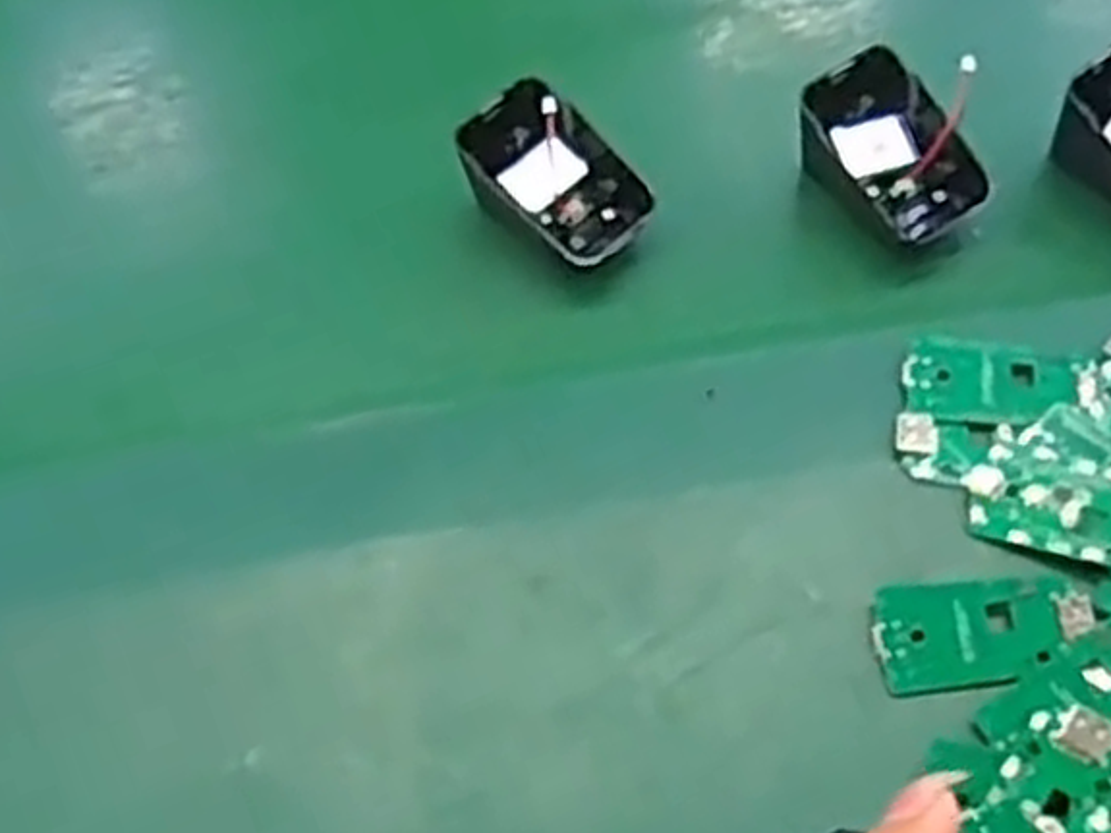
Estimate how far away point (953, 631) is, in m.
0.426
